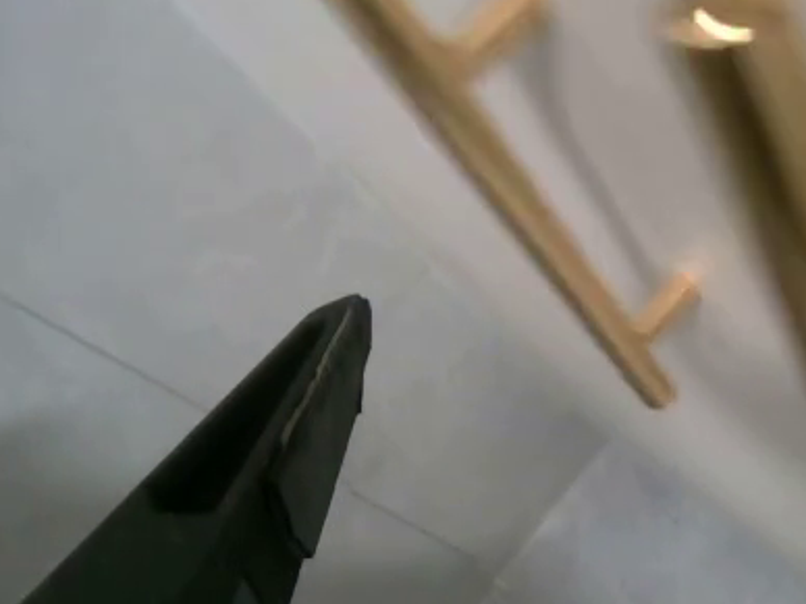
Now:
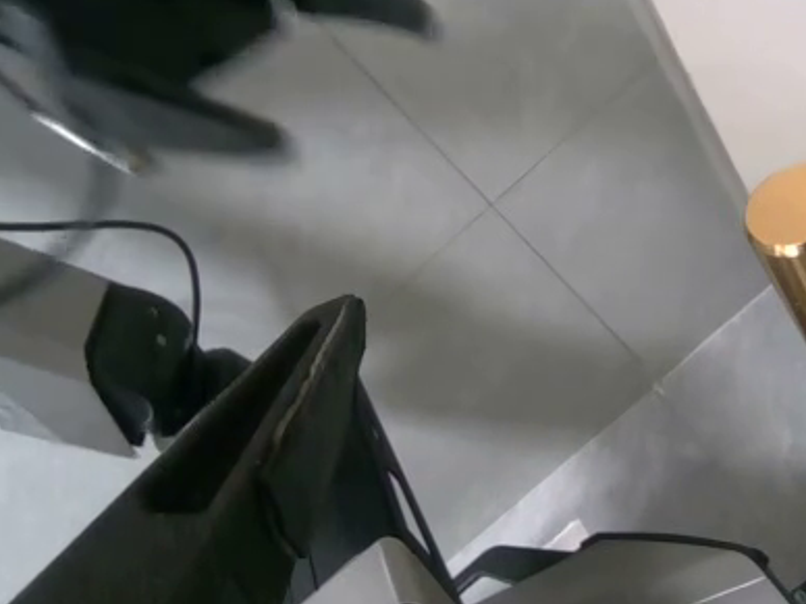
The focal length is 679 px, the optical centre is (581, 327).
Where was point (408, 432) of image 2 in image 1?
out of view
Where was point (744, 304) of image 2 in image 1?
[578, 473]
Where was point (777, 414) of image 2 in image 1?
[624, 598]
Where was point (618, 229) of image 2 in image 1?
[420, 436]
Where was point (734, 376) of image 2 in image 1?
[576, 560]
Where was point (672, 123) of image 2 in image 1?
[457, 325]
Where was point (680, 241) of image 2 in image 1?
[492, 434]
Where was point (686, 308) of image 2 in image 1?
[514, 497]
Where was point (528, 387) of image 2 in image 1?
out of view
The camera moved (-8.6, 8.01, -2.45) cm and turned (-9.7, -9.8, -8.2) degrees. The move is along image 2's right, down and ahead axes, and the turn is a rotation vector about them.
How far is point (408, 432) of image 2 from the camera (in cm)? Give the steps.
In image 1: out of view, so can't triangulate
Depth by eye ≈ 78.2 cm
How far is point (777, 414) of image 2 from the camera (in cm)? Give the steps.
In image 1: (624, 598)
Lens distortion: small
Without the rotation = (624, 598) rotated by (9.7, 9.8, 8.2) degrees = (707, 488)
Shift in y = 488 - 414 = 74 px
Pixels from centre = 488 - 327 = 161 px
Depth = (focal length · move down - pixels from centre · move ahead) / shift = (679 · 8.01 - 161 · (-2.45)) / 74 = (5438.79 - (-394.45)) / 74 = 5833.24 / 74 = 78.8 cm
